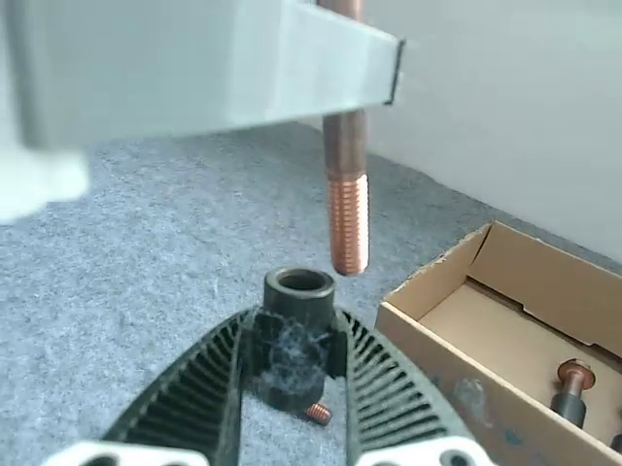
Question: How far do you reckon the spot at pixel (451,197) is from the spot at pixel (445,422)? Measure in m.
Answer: 0.445 m

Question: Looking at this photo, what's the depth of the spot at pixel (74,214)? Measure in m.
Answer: 0.390 m

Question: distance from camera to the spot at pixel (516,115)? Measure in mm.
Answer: 450 mm

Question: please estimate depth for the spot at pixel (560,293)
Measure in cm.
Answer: 31.8 cm

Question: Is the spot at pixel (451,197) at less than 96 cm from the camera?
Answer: yes

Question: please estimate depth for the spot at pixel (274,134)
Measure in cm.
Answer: 61.7 cm

